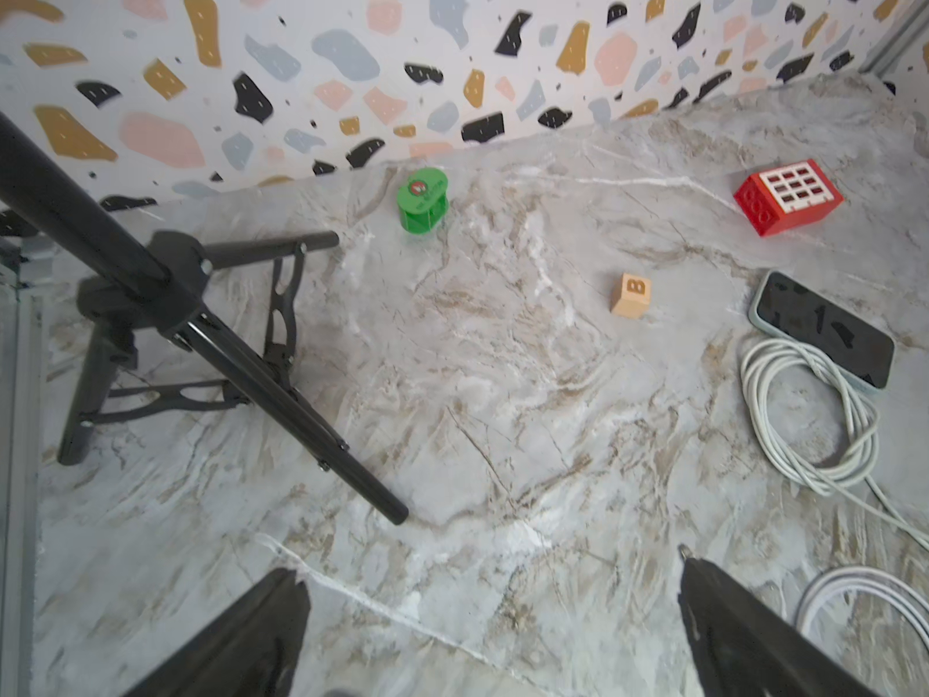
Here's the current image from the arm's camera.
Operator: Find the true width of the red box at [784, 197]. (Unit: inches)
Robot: 2.7 inches.
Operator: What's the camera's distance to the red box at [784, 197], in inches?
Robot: 17.9 inches.
